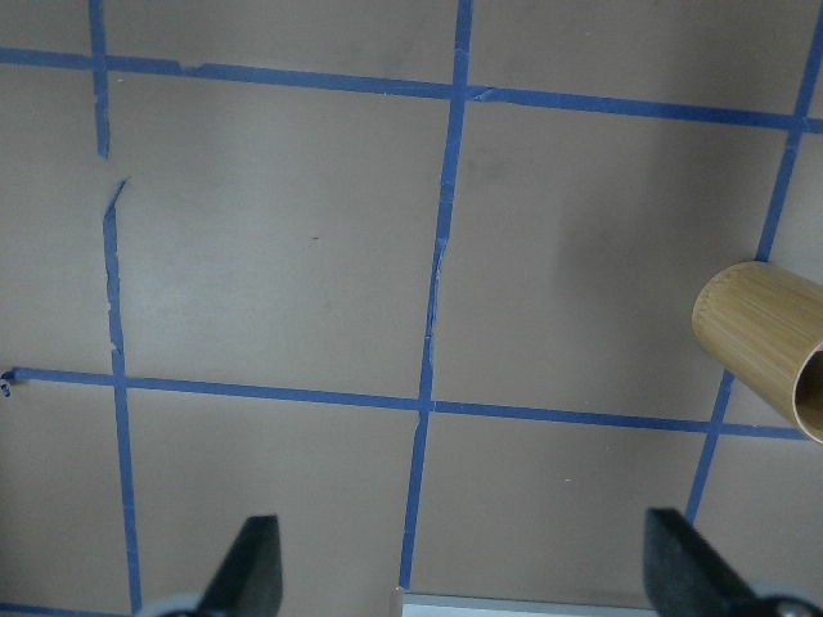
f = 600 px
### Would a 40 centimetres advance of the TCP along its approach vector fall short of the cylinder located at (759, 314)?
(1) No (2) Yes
(1)

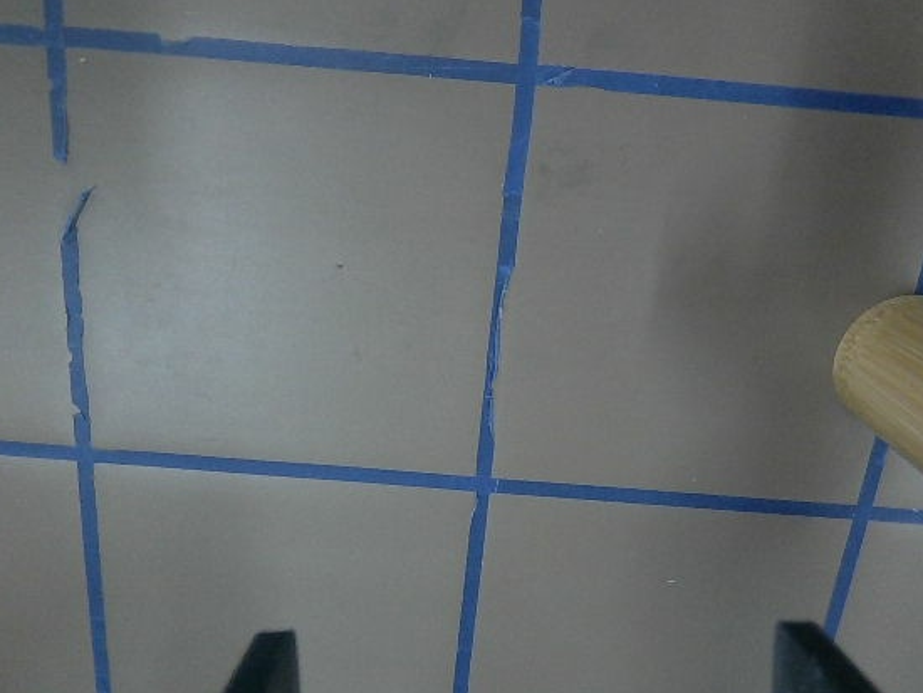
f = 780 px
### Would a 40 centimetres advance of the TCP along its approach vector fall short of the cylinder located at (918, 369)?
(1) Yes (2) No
(2)

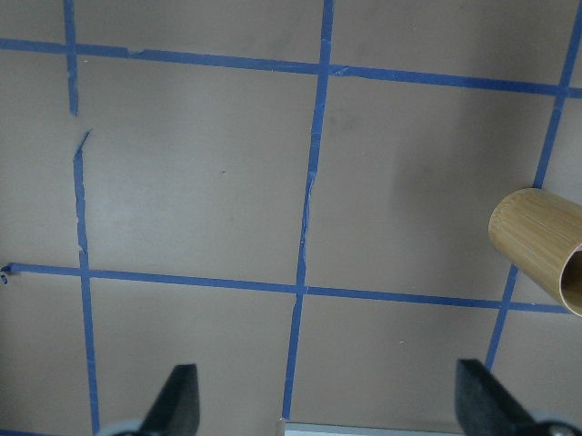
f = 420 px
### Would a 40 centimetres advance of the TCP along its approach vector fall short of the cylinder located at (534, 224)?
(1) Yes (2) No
(2)

